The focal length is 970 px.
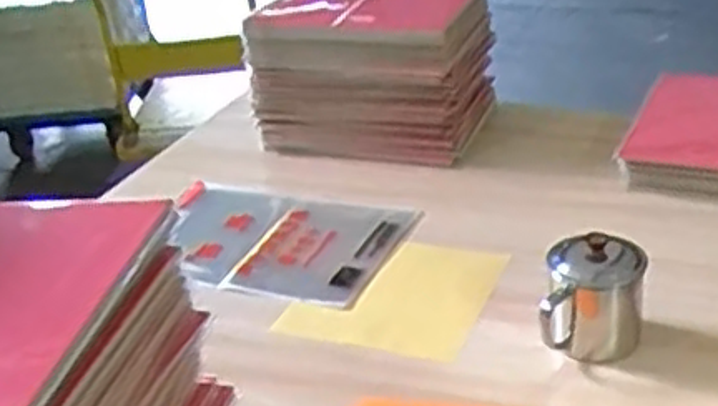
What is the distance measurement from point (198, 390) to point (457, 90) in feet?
2.493

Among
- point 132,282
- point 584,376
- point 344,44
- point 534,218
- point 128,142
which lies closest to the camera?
point 132,282

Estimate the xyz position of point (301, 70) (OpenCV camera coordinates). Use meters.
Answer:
(-0.075, -0.172, 1.266)

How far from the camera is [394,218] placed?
114.7 cm

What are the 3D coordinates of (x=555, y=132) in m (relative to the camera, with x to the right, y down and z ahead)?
(0.269, -0.096, 1.323)

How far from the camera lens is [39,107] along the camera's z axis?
2.617 metres

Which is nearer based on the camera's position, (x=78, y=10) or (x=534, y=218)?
(x=534, y=218)

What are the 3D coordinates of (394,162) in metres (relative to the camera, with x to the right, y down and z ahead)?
(0.047, -0.054, 1.276)

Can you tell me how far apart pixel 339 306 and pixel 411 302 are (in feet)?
0.249

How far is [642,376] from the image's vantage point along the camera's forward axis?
35.03 inches

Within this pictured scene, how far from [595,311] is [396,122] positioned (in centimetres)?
45.7

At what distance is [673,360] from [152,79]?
88.45 inches

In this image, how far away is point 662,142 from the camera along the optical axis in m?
1.196

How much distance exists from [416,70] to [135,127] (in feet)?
5.282

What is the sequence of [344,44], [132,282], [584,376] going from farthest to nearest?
[344,44], [584,376], [132,282]

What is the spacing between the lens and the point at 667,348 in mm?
919

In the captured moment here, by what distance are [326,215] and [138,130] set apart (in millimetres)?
1631

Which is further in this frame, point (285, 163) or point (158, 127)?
point (158, 127)

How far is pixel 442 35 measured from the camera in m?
1.236

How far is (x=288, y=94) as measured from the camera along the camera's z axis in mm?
1276

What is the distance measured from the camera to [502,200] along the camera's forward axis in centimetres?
117.0

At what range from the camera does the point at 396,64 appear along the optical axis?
1.243 m
